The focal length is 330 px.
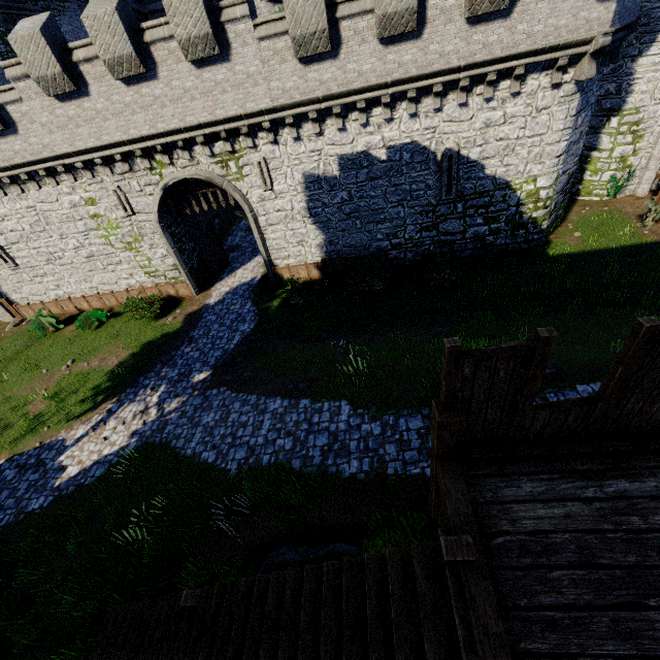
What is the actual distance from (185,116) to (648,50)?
21232 millimetres

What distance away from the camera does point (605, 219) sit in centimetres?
1812

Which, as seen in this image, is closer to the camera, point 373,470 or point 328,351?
point 373,470

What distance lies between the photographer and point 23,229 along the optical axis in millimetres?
17797

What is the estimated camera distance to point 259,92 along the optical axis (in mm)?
13000

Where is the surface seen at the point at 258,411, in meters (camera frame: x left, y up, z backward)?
(2.56, -2.93, -11.78)

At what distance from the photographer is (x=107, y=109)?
13562 millimetres

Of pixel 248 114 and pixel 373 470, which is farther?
pixel 248 114

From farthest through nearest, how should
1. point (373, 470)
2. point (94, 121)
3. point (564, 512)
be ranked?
point (94, 121) → point (373, 470) → point (564, 512)

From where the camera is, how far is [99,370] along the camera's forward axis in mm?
16281

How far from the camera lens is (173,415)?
13219 millimetres

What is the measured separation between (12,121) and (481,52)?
19.1 meters

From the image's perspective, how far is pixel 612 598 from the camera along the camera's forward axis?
351 centimetres

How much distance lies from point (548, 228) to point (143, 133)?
19813 mm

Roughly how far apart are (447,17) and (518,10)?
2.38m

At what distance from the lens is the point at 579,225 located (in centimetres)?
1816

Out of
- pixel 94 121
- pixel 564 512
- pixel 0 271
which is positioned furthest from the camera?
pixel 0 271

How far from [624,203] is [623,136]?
3.58 metres

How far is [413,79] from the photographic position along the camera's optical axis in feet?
41.5

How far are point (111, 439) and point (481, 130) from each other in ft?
64.6

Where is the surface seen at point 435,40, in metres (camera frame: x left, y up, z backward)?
(-3.80, 10.39, -11.85)

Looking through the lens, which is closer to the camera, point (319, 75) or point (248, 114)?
point (319, 75)

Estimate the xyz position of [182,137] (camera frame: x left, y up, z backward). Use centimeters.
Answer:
(637, 828, -1420)
